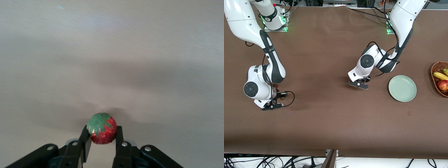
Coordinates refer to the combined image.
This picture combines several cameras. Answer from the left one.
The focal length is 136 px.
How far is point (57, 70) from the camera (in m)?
0.166
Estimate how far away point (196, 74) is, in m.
0.155
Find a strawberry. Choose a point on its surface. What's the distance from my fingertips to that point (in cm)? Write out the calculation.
Where the fingertips would meet: at (103, 133), depth ≈ 16.4 cm
Strawberry: at (102, 128), depth ≈ 13.5 cm
Forward = object depth − fingertip depth = 13.5 − 16.4 = -2.9 cm
Right of the fingertips ≈ 0.0 cm
Down from the fingertips ≈ -1.6 cm
Total distance = √(forward² + right² + down²) = √((-2.9)² + 0.0² + (-1.6)²) = 3.3 cm
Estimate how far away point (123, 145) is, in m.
0.114
